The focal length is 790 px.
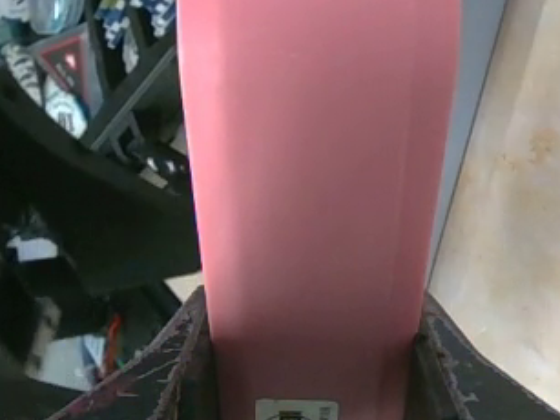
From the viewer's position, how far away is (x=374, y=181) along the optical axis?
0.315 feet

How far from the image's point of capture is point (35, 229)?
324 mm

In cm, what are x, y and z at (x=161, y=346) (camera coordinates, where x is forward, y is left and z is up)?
(11.1, 1.6, -1.9)

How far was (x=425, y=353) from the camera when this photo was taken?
0.107 meters

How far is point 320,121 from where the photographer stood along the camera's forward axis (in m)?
0.091

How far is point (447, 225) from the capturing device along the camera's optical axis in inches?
12.63

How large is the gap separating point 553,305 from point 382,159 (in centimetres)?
20.9

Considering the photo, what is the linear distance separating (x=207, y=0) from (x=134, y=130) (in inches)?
14.04

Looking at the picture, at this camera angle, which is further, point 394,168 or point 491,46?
point 491,46

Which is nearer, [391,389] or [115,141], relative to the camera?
[391,389]

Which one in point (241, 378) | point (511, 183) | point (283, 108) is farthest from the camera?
point (511, 183)

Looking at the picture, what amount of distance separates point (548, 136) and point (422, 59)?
8.05 inches

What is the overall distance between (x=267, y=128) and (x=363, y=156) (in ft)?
0.039

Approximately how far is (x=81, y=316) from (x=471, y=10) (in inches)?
15.33

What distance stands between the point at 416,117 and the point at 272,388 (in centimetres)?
5.1

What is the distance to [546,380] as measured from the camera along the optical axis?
286mm

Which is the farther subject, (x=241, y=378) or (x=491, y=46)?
(x=491, y=46)

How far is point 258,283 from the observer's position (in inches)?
4.24

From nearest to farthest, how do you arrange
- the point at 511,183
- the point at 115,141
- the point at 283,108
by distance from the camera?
the point at 283,108 < the point at 511,183 < the point at 115,141

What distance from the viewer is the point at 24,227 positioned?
316 mm

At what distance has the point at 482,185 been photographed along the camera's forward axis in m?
0.303

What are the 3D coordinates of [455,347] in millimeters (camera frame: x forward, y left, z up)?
(108, -24, -19)

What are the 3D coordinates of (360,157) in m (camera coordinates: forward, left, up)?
(0.094, -0.010, 0.006)
